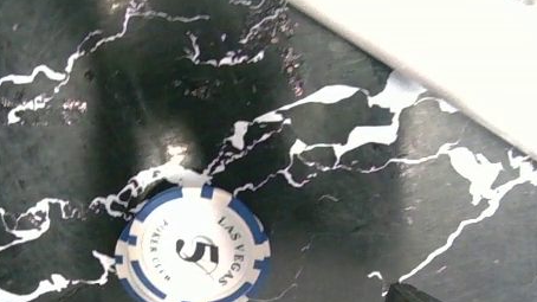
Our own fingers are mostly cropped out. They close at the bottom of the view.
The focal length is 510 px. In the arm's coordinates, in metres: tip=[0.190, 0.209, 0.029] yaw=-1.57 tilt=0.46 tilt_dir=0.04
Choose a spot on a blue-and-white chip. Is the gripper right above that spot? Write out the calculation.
Blue-and-white chip: at (194, 242)
Where the gripper would land: (243, 282)
Offset right in the picture ≈ -0.014 m
Offset up in the picture ≈ 0.013 m
Picture right, in the arm's axes = (cos(yaw), sin(yaw)) = (cos(-1.57), sin(-1.57)) = (0.001, -1.000)
Picture up, in the arm's axes = (-sin(yaw), cos(yaw)) = (1.000, 0.001)
Move = offset right × picture right + offset up × picture up = -0.014 × (0.001, -1.000) + 0.013 × (1.000, 0.001) = (0.013, 0.014) m
New position = tip + move = (0.190, 0.209) + (0.013, 0.014) = (0.203, 0.223) m
Distance to move = √(0.013² + 0.014²) = 0.019 m
Lined up (within 0.02 m)? 0.019 < 0.02, so yes
